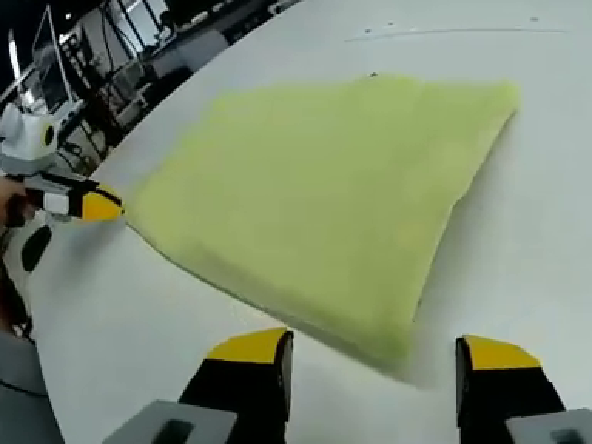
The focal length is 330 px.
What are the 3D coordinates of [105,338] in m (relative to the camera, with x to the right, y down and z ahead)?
(-0.163, 0.098, 0.226)

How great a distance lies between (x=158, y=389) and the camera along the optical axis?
0.171 metres

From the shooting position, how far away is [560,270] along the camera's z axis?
0.106 metres

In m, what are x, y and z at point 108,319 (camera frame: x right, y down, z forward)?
(-0.165, 0.086, 0.239)

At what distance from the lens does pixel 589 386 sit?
7.3 cm

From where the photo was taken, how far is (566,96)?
160 mm

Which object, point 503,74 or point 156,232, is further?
point 156,232

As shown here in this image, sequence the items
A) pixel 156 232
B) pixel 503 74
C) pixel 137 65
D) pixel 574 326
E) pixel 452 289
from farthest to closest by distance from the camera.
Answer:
pixel 137 65 > pixel 156 232 > pixel 503 74 > pixel 452 289 > pixel 574 326

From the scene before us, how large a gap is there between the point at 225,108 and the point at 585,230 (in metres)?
0.394

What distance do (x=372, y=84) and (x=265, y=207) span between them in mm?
145

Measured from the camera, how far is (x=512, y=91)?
0.587ft

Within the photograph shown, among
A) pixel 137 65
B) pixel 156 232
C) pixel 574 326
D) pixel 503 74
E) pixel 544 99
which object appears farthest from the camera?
pixel 137 65

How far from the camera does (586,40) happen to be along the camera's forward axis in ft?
0.601

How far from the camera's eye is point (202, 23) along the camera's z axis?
6.998ft

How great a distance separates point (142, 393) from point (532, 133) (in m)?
0.300

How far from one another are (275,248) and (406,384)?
0.360 ft

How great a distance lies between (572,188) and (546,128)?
0.180 feet

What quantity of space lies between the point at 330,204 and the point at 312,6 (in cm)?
74.7

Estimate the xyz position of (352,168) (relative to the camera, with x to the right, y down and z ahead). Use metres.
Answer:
(0.036, -0.034, 0.206)

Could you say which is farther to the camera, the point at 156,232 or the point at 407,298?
the point at 156,232

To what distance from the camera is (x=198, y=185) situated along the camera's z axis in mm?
297

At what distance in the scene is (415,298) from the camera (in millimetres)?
125
